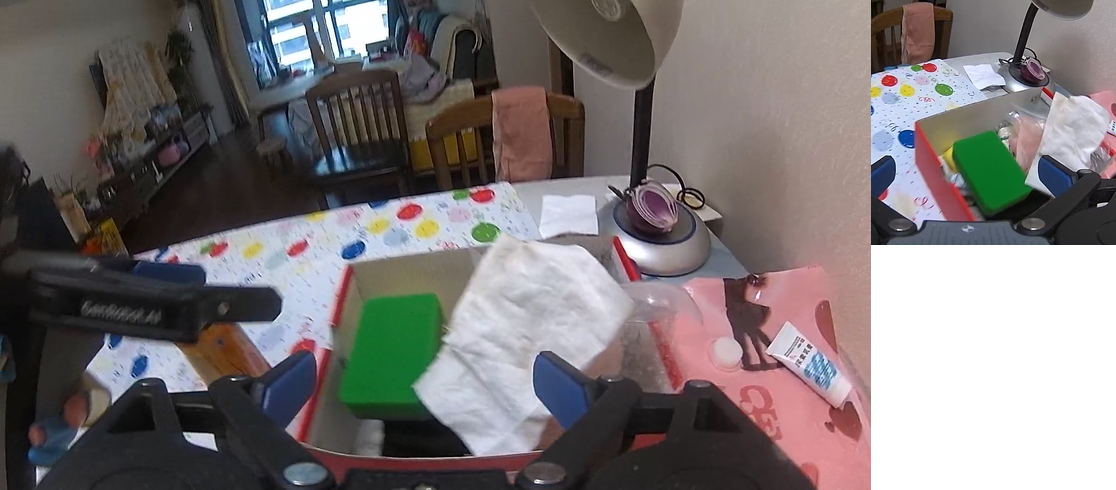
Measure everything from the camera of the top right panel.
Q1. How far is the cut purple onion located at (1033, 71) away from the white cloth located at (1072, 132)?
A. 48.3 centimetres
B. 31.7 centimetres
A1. B

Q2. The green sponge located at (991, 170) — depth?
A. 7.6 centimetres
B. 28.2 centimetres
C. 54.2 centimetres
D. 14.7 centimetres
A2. B

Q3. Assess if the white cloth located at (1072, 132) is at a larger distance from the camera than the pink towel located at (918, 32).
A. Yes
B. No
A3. B

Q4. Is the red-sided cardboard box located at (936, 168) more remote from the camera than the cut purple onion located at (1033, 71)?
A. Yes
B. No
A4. B

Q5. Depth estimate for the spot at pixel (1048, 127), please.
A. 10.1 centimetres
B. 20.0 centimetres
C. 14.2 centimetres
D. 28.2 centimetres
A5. D

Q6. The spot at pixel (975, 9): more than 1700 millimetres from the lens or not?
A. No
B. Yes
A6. A

